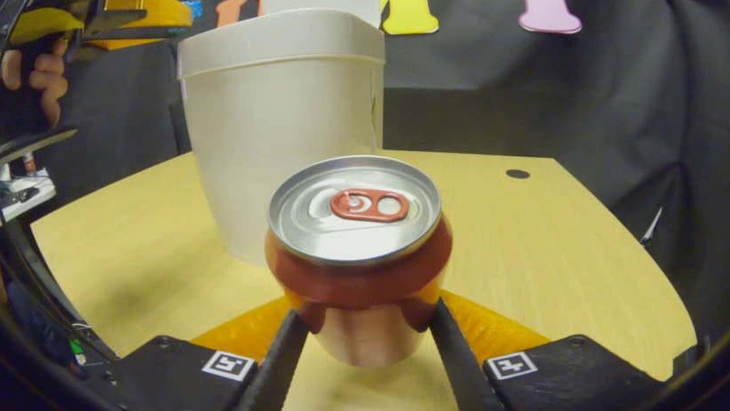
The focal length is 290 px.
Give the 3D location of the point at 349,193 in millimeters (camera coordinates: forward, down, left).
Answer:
(92, -5, 5)

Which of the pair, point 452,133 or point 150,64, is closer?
point 452,133

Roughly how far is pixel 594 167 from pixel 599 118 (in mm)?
150

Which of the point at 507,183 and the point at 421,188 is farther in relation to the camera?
the point at 507,183

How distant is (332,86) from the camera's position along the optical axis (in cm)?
21.1

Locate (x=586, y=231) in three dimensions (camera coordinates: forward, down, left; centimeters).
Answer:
(33.0, 5.9, -33.6)

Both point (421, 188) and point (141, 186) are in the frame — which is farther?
point (141, 186)

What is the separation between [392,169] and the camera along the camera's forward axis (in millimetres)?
99

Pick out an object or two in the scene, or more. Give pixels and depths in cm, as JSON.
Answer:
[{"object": "bin", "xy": [282, 135], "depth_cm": 23.4}, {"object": "light wooden table", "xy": [564, 259], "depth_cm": 29.0}, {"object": "red pop can", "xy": [355, 259], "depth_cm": 7.6}]

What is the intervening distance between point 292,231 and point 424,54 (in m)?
0.679

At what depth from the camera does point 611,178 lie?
54.1 cm

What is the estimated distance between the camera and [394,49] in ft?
1.988

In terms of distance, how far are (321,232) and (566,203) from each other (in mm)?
495

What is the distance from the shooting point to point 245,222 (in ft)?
1.013

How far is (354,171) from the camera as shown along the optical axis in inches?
3.95

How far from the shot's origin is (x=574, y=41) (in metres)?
0.409

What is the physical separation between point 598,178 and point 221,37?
0.860 m

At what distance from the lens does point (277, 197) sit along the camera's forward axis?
0.306ft
